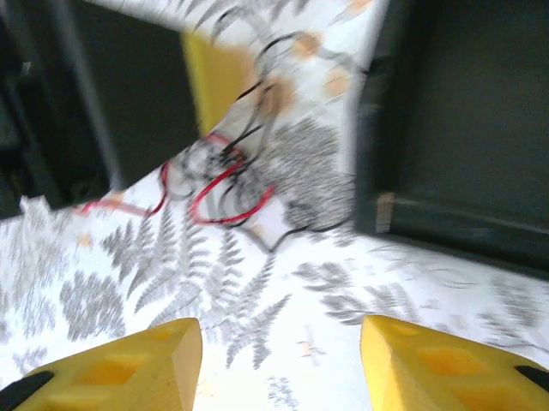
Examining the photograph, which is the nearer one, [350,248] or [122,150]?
[122,150]

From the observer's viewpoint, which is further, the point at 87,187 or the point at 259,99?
the point at 259,99

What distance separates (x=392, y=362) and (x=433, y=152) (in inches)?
5.32

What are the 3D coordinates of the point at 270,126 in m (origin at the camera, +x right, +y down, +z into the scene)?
(-0.004, -0.052, 0.219)

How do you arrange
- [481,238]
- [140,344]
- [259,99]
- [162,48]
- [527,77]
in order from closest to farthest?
[140,344], [162,48], [481,238], [527,77], [259,99]

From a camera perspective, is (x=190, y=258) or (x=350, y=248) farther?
(x=190, y=258)

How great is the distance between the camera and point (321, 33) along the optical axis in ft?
0.709

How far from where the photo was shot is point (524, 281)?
0.502ft

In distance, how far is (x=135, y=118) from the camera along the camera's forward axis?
0.107 meters

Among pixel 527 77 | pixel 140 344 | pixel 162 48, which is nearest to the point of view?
pixel 140 344

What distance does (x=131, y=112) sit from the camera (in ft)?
0.345

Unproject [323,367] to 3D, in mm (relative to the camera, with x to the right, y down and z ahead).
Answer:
(25, 88, 181)

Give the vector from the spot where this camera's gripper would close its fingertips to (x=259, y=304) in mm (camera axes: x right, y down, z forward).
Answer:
(-12, 24, 108)

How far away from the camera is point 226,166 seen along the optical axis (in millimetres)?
227

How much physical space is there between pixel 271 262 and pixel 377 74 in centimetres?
12.4

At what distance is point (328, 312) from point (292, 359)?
3.4 cm

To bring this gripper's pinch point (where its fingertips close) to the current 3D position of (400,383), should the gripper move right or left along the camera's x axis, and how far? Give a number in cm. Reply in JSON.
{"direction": "right", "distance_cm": 2.4}

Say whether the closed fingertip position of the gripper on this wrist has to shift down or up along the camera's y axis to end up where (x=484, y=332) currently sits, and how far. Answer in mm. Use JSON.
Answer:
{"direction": "down", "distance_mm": 24}

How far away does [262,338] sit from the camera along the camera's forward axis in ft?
0.646

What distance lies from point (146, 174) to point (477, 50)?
0.179 metres

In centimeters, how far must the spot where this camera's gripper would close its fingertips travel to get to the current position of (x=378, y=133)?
7.7

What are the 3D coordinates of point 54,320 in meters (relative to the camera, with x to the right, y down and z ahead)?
(-0.178, 0.092, 0.265)

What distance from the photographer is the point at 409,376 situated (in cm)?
6.3

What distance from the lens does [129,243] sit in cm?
24.8

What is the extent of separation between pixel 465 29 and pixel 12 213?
223mm

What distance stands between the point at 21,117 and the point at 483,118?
0.196 m

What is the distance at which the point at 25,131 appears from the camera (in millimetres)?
98
